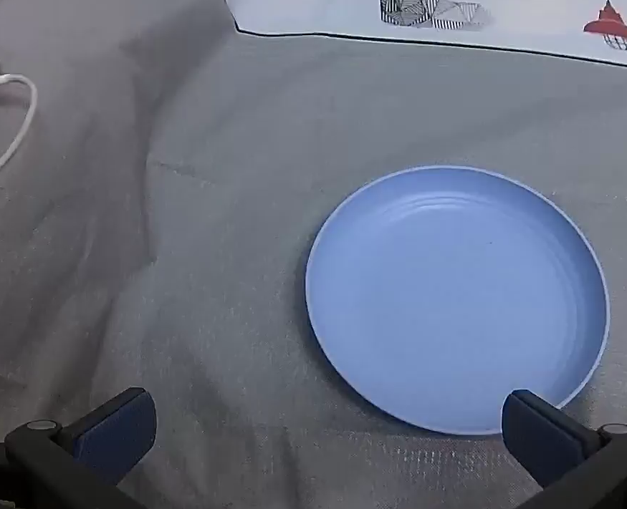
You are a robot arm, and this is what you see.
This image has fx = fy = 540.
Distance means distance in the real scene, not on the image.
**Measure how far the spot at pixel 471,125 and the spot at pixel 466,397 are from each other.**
24.1 cm

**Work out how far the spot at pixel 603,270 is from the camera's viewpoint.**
34.3 cm

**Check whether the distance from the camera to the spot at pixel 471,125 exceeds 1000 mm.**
No

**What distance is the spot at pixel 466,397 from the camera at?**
29.7 cm

